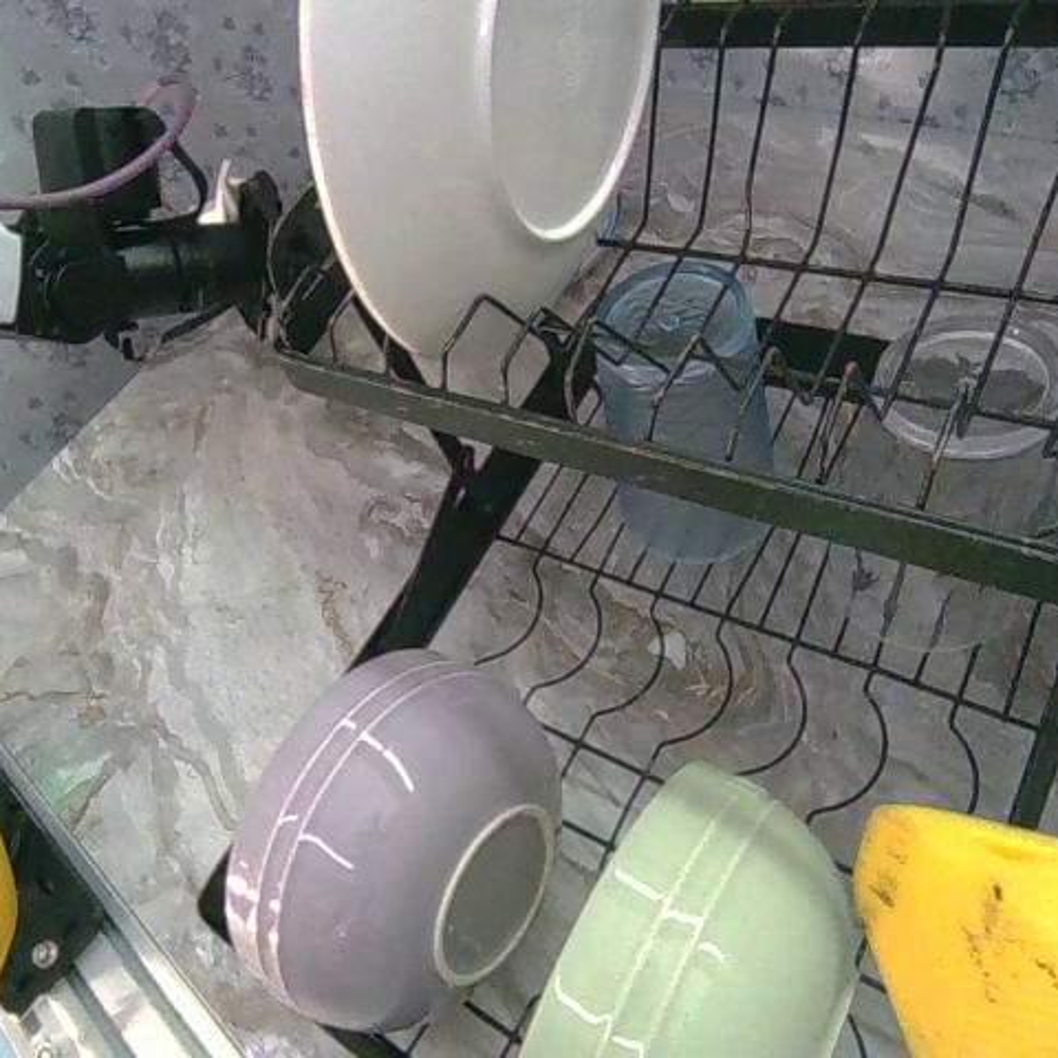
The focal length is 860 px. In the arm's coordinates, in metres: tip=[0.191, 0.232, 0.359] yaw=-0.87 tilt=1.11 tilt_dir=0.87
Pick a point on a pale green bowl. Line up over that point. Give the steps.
Pale green bowl: at (713, 946)
Spot straight below the gripper: (656, 1036)
Offset right in the image ≈ 0.019 m
Offset up in the image ≈ 0.022 m
Image right, in the arm's axes = (cos(yaw), sin(yaw)) = (cos(-0.87), sin(-0.87)) = (0.645, -0.764)
Image up, in the arm's axes = (-sin(yaw), cos(yaw)) = (0.764, 0.645)
Move = offset right × image right + offset up × image up = 0.019 × (0.645, -0.764) + 0.022 × (0.764, 0.645) = (0.029, 0.000) m
Goal = tip + move = (0.191, 0.232) + (0.029, 0.000) = (0.220, 0.232) m
Length of the move = √(0.029² + 0.000²) = 0.029 m
Lined up before the move (within 0.02 m)? 0.029 ≥ 0.02, so no
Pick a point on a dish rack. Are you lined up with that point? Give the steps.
Dish rack: at (653, 666)
Spot straight below the gripper: (656, 1036)
Offset right in the image ≈ 0.010 m
Offset up in the image ≈ 0.185 m
Image right, in the arm's axes = (cos(yaw), sin(yaw)) = (cos(-0.87), sin(-0.87)) = (0.645, -0.764)
Image up, in the arm's axes = (-sin(yaw), cos(yaw)) = (0.764, 0.645)
Move = offset right × image right + offset up × image up = 0.010 × (0.645, -0.764) + 0.185 × (0.764, 0.645) = (0.148, 0.112) m
Goal = tip + move = (0.191, 0.232) + (0.148, 0.112) = (0.339, 0.344) m
Length of the move = √(0.148² + 0.112²) = 0.186 m
Lined up (within 0.02 m)? 0.186 ≥ 0.02, so no
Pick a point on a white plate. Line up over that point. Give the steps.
White plate: at (472, 122)
Spot straight below the gripper: (656, 1036)
Offset right in the image ≈ 0.007 m (measured in the arm's xy plane; from this camera angle, the point appears left of the landing spot)
Offset up in the image ≈ 0.194 m
Image right, in the arm's axes = (cos(yaw), sin(yaw)) = (cos(-0.87), sin(-0.87)) = (0.645, -0.764)
Image up, in the arm's axes = (-sin(yaw), cos(yaw)) = (0.764, 0.645)
Move = offset right × image right + offset up × image up = 0.007 × (0.645, -0.764) + 0.194 × (0.764, 0.645) = (0.153, 0.120) m
Goal = tip + move = (0.191, 0.232) + (0.153, 0.120) = (0.344, 0.352) m
Length of the move = √(0.153² + 0.120²) = 0.194 m
Lined up before the move (within 0.02 m)? 0.194 ≥ 0.02, so no
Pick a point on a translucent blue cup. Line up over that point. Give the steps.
Translucent blue cup: at (702, 406)
Spot straight below the gripper: (656, 1036)
Offset right in the image ≈ 0.057 m
Offset up in the image ≈ 0.227 m
Image right, in the arm's axes = (cos(yaw), sin(yaw)) = (cos(-0.87), sin(-0.87)) = (0.645, -0.764)
Image up, in the arm's axes = (-sin(yaw), cos(yaw)) = (0.764, 0.645)
Move = offset right × image right + offset up × image up = 0.057 × (0.645, -0.764) + 0.227 × (0.764, 0.645) = (0.210, 0.103) m
Goal = tip + move = (0.191, 0.232) + (0.210, 0.103) = (0.401, 0.335) m
Length of the move = √(0.210² + 0.103²) = 0.234 m
Lined up before the move (within 0.02 m)? 0.234 ≥ 0.02, so no
